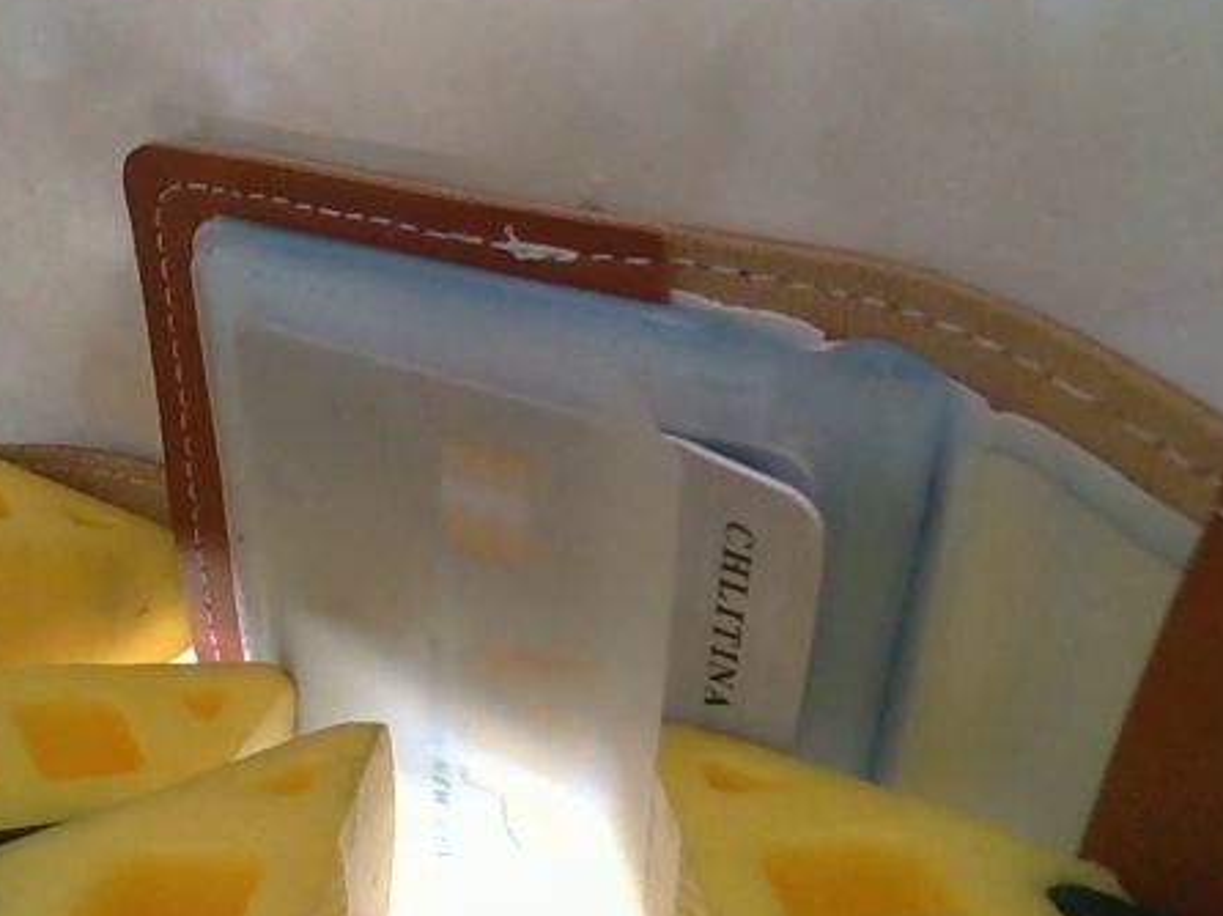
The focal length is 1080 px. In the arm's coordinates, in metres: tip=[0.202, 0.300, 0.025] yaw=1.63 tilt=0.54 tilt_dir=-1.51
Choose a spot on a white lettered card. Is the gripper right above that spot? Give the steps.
White lettered card: pixel (755, 615)
Going straight down, the gripper lands at: (546, 731)
Gap right in the image ≈ 0.017 m
Gap up in the image ≈ 0.019 m
Image right, in the arm's axes = (cos(yaw), sin(yaw)) = (cos(1.63), sin(1.63)) = (-0.059, 0.998)
Image up, in the arm's axes = (-sin(yaw), cos(yaw)) = (-0.998, -0.059)
Move = gap right * image right + gap up * image up = 0.017 * (-0.059, 0.998) + 0.019 * (-0.998, -0.059) = (-0.020, 0.016) m
Target = tip + move = (0.202, 0.300) + (-0.020, 0.016) = (0.182, 0.316) m
Length of the move = sqrt((-0.020)^2 + 0.016^2) = 0.026 m
Lined up (within 0.02 m)? 0.026 >= 0.02, so no
